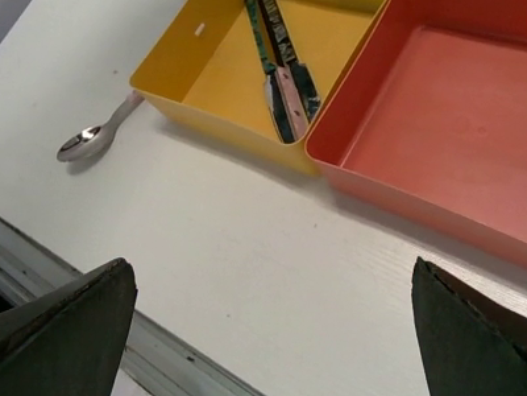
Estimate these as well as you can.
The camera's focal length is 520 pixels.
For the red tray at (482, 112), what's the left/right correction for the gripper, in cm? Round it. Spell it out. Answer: Fifteen centimetres right
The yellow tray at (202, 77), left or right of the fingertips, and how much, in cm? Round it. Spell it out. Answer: Nine centimetres left
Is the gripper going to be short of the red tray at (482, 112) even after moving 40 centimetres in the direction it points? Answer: Nope
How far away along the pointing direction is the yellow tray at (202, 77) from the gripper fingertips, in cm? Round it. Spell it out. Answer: Thirty-seven centimetres
